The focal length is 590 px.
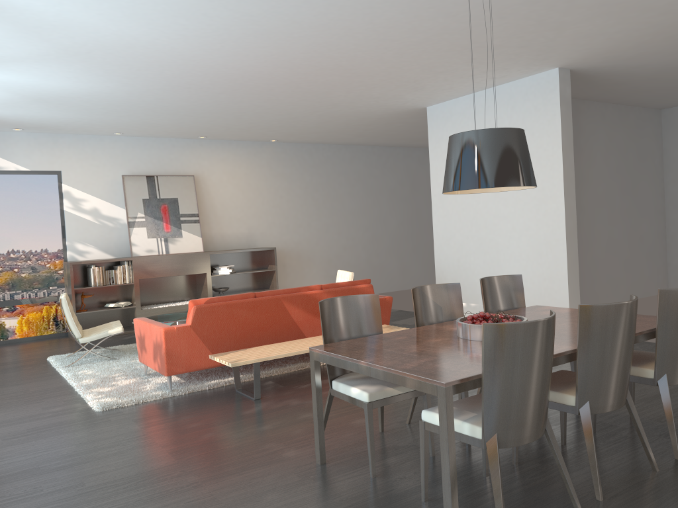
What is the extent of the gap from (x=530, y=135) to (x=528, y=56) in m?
1.18

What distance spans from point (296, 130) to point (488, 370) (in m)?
7.99

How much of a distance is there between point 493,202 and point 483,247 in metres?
0.64

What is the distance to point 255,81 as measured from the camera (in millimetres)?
6639

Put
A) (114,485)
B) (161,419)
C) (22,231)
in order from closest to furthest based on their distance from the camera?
1. (114,485)
2. (161,419)
3. (22,231)

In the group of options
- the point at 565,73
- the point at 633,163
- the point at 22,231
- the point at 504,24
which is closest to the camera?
the point at 504,24

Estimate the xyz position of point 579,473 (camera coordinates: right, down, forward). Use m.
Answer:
(1.32, 1.23, 3.23)

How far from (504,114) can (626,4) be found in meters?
2.66

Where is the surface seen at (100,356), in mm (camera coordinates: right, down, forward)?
(-2895, 1311, 7120)

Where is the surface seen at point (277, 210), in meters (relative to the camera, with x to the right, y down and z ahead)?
(-1.17, -0.73, 11.21)

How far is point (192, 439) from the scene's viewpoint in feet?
13.5

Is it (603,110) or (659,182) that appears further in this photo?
(659,182)

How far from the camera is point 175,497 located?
3.21 m

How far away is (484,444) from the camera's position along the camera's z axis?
2.65 meters

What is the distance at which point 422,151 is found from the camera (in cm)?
1326

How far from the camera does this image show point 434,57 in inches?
241

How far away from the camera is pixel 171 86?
262 inches

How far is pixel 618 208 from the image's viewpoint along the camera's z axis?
9.32 metres

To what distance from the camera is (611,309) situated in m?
2.95

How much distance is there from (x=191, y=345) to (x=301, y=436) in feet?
5.64

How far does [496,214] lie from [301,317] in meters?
3.24

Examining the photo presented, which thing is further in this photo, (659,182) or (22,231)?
(659,182)

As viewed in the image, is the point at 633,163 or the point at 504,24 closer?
the point at 504,24
